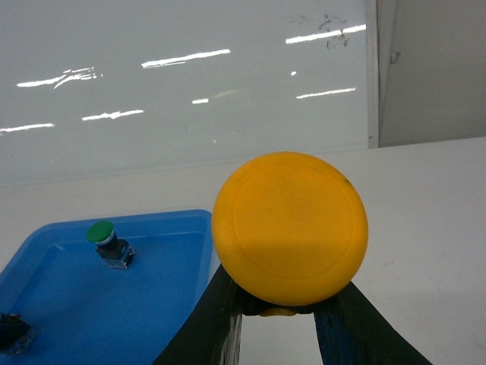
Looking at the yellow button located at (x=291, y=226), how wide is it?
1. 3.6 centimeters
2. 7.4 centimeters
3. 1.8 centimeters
1
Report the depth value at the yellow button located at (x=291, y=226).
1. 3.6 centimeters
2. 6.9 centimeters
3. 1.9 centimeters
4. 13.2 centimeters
2
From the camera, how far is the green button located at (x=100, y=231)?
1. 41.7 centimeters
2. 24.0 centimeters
1
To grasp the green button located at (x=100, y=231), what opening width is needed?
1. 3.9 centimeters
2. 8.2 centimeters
1
